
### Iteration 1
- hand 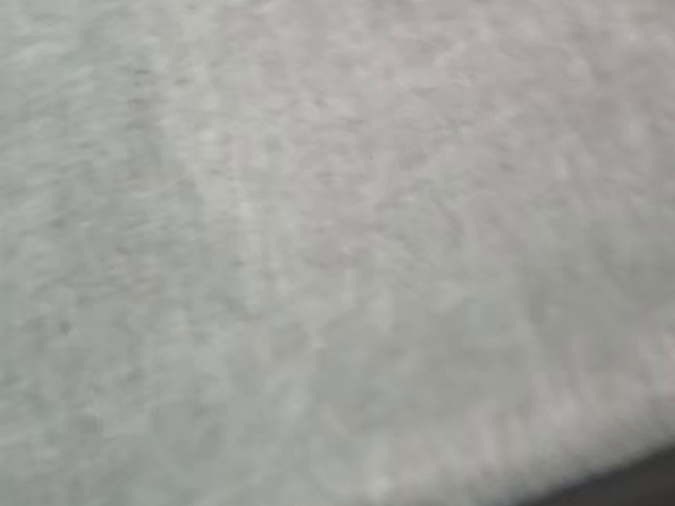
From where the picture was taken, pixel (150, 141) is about 109 millimetres away.
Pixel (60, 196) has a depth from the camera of 115 millimetres.
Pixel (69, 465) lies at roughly 106 millimetres from the camera.
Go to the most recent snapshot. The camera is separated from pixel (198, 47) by 108 millimetres.
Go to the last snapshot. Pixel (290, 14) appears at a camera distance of 101 millimetres.

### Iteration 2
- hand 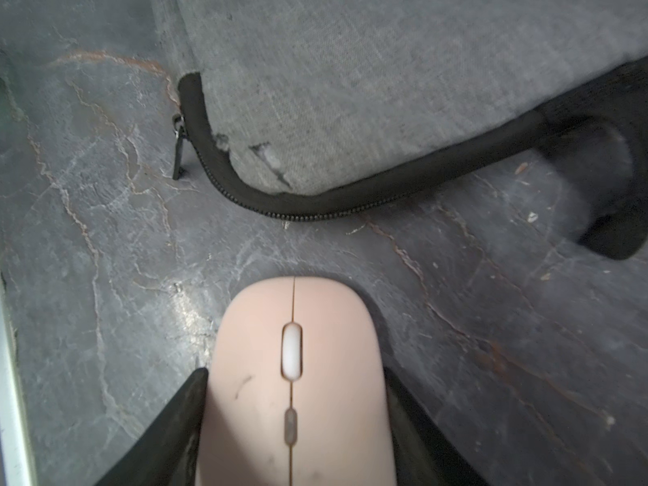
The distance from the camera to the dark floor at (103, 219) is 119 millimetres.

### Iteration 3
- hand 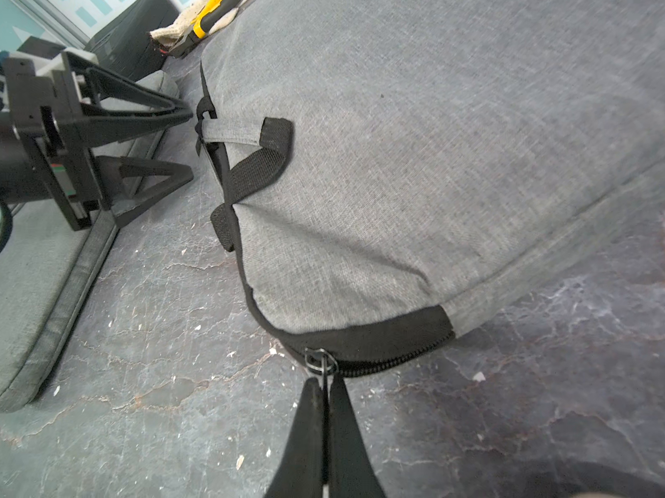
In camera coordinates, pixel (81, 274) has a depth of 292 millimetres.
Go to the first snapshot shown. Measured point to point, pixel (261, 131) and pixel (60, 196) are 32 millimetres apart.

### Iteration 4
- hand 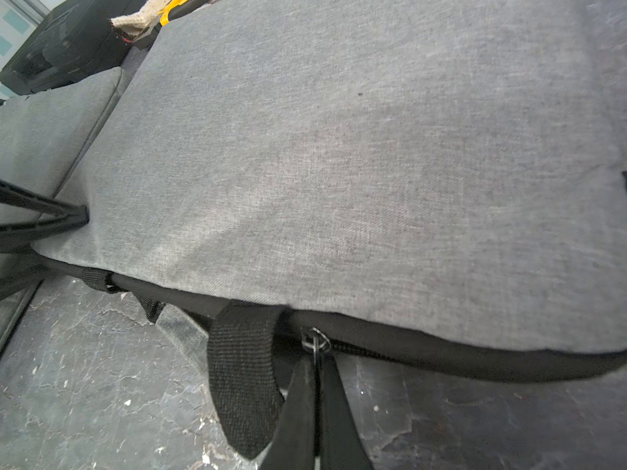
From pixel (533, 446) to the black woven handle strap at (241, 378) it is 111 millimetres.
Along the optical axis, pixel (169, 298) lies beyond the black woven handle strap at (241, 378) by 50 millimetres.
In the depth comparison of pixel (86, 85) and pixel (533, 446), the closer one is pixel (533, 446).
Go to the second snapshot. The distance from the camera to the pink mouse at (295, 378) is 80 millimetres.
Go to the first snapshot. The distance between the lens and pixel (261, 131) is 99 millimetres.
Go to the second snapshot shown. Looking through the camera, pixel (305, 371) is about 81 millimetres away.
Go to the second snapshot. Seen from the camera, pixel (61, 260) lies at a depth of 112 millimetres.
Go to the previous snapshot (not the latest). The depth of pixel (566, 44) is 109 millimetres.
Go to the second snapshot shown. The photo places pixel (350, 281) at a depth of 113 millimetres.
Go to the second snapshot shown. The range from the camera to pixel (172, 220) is 119 millimetres.
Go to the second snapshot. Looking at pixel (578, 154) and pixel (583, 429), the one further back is pixel (578, 154).
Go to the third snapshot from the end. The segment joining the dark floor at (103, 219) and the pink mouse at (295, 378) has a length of 114 millimetres.
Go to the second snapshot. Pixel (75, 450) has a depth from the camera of 92 millimetres.
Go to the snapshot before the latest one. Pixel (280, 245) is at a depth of 130 millimetres.
